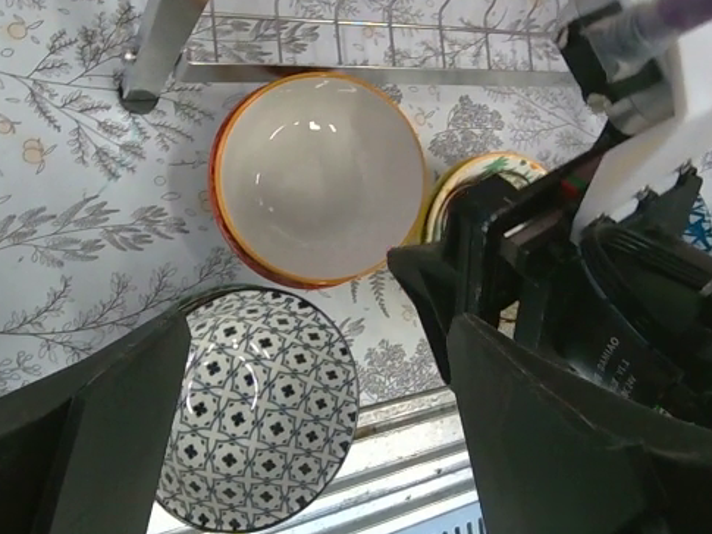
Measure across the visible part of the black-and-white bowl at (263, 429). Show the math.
Real size ~ 11.2 cm
Edge pixels: (244, 531), (283, 293)
Size in the image = sqrt((283 - 244)**2 + (531 - 293)**2) = 241 px
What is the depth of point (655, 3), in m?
0.121
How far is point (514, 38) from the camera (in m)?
0.459
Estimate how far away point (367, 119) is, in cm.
32.8
